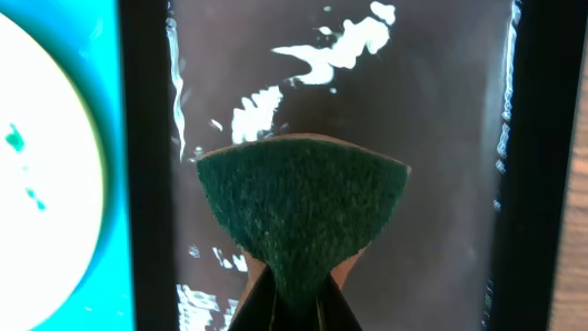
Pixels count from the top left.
Q1. Can you tell how far point (492, 99) is from the camera?
A. 4.2cm B. 2.0cm C. 18.0cm D. 8.7cm
A1. C. 18.0cm

Q2. How far off is point (436, 121) from whoever took this picture?
A. 18.3cm B. 4.9cm C. 9.4cm D. 35.5cm
A2. A. 18.3cm

Q3. Compare point (586, 70) with point (258, 192): which one is closer to the camera?
A. point (586, 70) B. point (258, 192)
A3. B. point (258, 192)

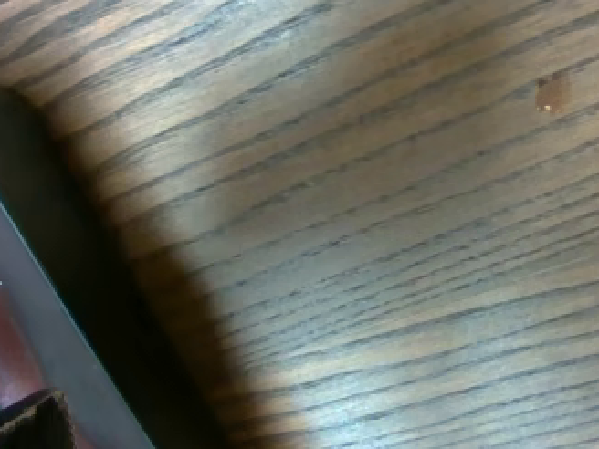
Q4. Can you tell how far point (346, 387) is from the camera?
A. 19.0cm B. 9.3cm
A4. A. 19.0cm

Q5. How far off is point (415, 15) from whoever took this picture?
A. 14.6cm B. 27.3cm
A5. A. 14.6cm

Q6. Compare point (413, 407) with point (539, 50): which one is closer to the camera?
A. point (413, 407) B. point (539, 50)
A6. B. point (539, 50)

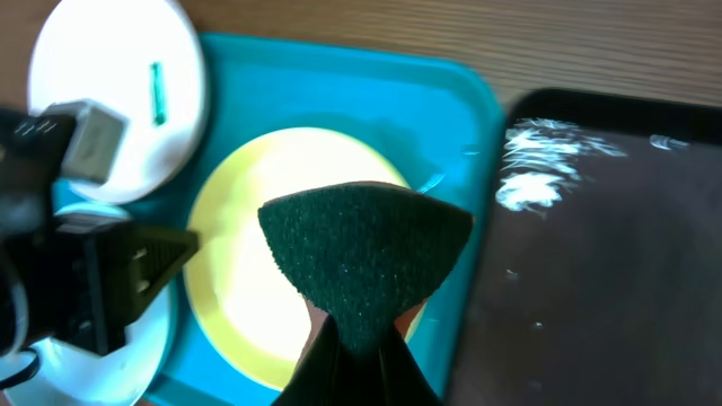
Q7. Can you tell how far point (591, 20) is from the camera?
A. 23.3cm B. 11.1cm C. 102.2cm D. 48.8cm
A7. A. 23.3cm

Q8. How far off is point (234, 194) from whoever took this picture?
A. 7.0cm B. 11.3cm C. 18.3cm D. 29.4cm
A8. D. 29.4cm

Q9. Compare point (94, 238) with point (704, 293): which one is closer to the camera?
A. point (704, 293) B. point (94, 238)
A9. B. point (94, 238)

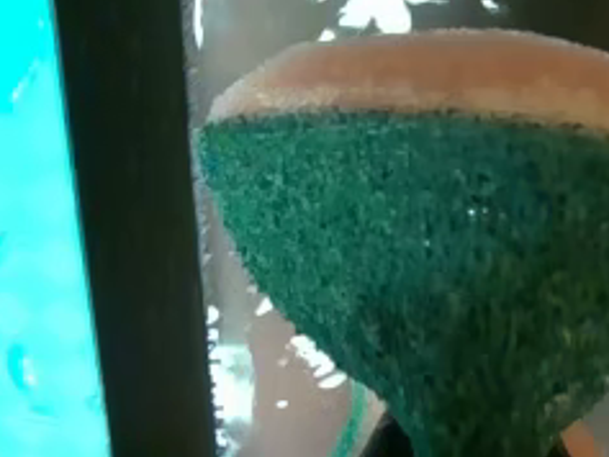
Q10. Can you tell how far point (232, 322) is from the camera?
A. 35.5cm B. 22.2cm
A10. B. 22.2cm

Q11. How far off is point (206, 442) from whoever took this picture?
A. 11.3cm B. 23.4cm
A11. B. 23.4cm

Q12. Compare point (296, 345) with point (461, 394): which one is closer to the camera?
A. point (296, 345) B. point (461, 394)
A12. B. point (461, 394)

